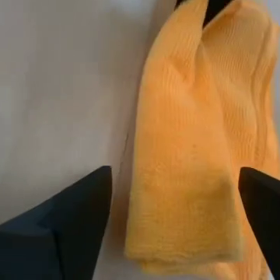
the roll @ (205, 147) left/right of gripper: right
